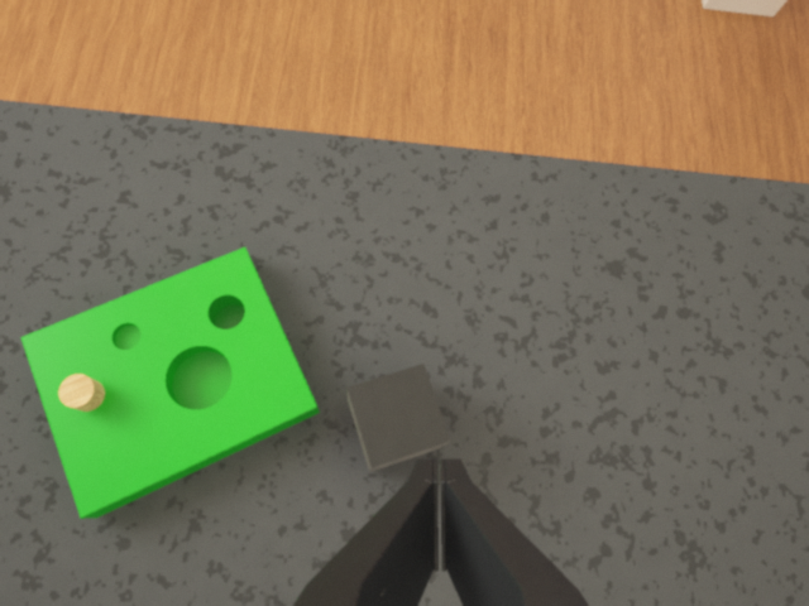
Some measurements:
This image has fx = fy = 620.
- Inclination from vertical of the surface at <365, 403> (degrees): 90
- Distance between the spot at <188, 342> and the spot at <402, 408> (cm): 10
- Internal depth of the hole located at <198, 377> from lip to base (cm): 1
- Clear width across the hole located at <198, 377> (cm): 3
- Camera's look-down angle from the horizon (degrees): 71
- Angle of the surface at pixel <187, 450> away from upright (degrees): 90
